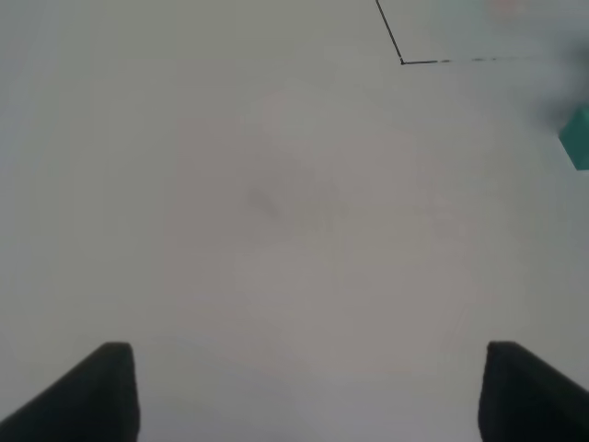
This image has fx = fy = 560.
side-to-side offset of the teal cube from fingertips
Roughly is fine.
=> right: 23 cm
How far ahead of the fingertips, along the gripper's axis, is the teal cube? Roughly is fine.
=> approximately 35 cm
